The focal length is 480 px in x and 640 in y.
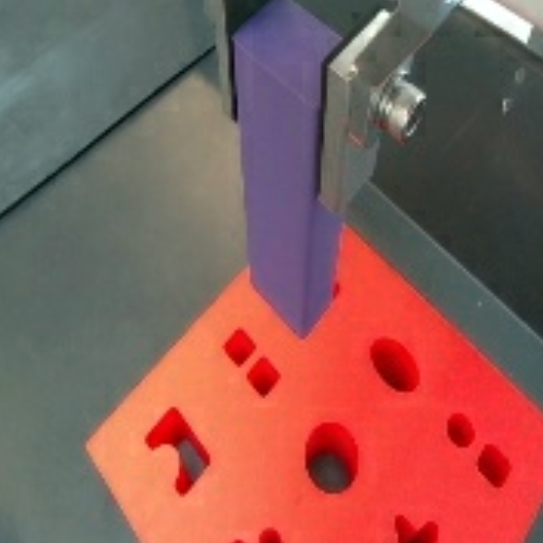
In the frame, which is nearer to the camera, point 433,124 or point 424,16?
point 424,16

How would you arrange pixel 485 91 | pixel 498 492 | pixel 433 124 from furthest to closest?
pixel 433 124 > pixel 485 91 > pixel 498 492

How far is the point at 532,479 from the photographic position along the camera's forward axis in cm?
31.1

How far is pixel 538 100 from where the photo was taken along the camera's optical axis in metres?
0.338

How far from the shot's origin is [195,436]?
0.332 metres

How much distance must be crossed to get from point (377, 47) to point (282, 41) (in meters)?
0.030

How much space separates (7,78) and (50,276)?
6.31 inches

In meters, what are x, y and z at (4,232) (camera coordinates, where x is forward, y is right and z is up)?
(0.465, -0.261, 0.029)

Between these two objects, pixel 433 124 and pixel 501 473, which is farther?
pixel 433 124

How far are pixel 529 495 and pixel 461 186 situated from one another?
190 mm

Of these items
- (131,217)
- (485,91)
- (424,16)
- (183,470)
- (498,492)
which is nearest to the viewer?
(424,16)

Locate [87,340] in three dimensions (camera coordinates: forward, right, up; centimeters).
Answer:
(41.6, -15.8, -4.4)

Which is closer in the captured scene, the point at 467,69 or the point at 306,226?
the point at 306,226

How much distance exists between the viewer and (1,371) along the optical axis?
406mm

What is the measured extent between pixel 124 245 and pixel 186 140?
0.369 ft

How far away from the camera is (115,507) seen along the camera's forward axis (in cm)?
36.0

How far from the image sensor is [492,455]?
1.068ft

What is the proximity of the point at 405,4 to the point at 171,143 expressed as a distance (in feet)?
1.410

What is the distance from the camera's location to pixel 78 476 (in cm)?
36.9

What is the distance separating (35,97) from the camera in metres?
0.480

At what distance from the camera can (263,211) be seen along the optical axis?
0.168 metres

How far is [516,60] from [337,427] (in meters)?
0.234

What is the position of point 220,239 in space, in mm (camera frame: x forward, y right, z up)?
(456, -48, 24)
